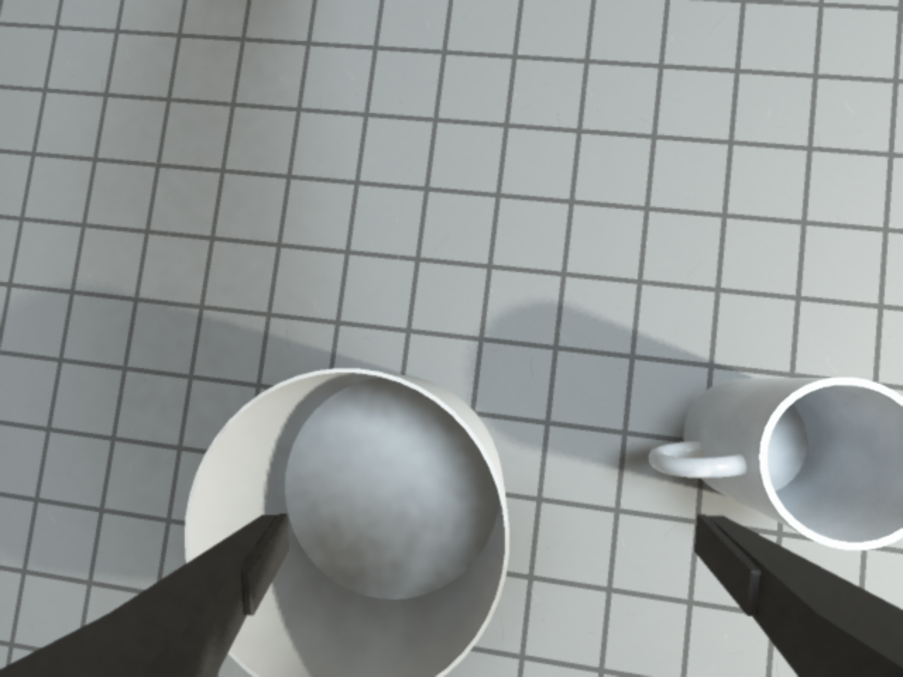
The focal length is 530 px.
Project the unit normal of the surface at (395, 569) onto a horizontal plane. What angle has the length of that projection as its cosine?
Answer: 90 degrees.
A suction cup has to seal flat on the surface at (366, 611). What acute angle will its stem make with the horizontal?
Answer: 1 degree.
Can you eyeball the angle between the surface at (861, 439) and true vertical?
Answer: 0 degrees.
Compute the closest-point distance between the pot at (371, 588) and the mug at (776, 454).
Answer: 8.4 centimeters.
